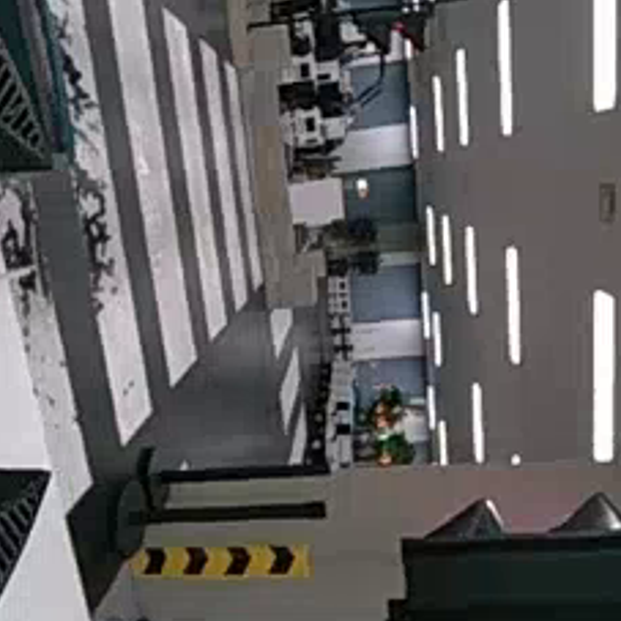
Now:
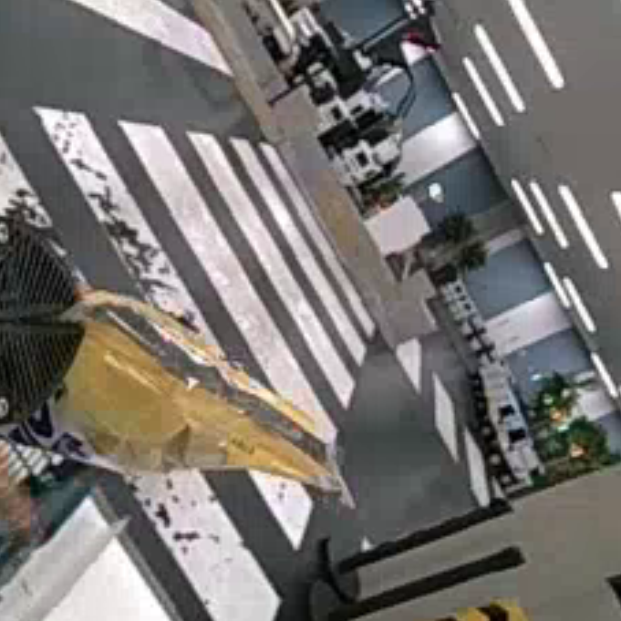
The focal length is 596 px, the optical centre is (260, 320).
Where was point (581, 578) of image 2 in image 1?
[366, 541]
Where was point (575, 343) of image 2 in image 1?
[420, 371]
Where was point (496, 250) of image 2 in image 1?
[389, 264]
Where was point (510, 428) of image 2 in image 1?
[339, 421]
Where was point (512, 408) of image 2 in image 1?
[348, 405]
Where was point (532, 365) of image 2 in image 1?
[377, 376]
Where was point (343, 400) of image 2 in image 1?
[211, 333]
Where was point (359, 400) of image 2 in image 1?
[225, 340]
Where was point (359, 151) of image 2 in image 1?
[310, 116]
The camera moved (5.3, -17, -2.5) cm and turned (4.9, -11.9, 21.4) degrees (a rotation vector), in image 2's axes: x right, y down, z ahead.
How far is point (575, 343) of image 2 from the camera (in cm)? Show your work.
Match in image 1: (420, 371)
Lens distortion: small
Without the rotation = (420, 371) rotated by (-4.9, 11.9, -21.4) degrees = (580, 336)
Parallax in y = 336 - 343 = -7 px, too small to triangulate
Depth: about 1288.5 cm
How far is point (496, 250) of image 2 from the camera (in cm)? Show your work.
Match in image 1: (389, 264)
Lens distortion: small
Without the rotation = (389, 264) rotated by (-4.9, 11.9, -21.4) degrees = (500, 243)
Parallax in y = 243 - 250 = -7 px, too small to triangulate
Depth: about 1326.5 cm
